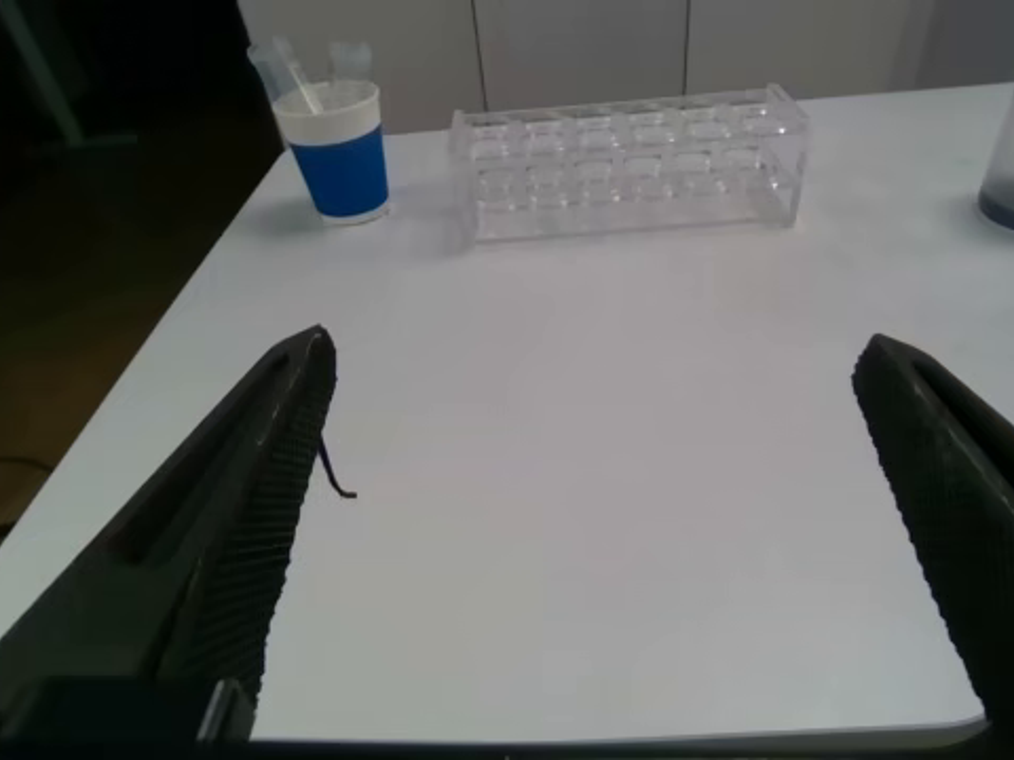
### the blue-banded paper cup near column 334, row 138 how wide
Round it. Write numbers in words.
Six centimetres.

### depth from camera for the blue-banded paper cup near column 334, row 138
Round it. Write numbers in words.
Forty-nine centimetres.

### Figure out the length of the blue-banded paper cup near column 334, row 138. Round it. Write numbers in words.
Eleven centimetres.

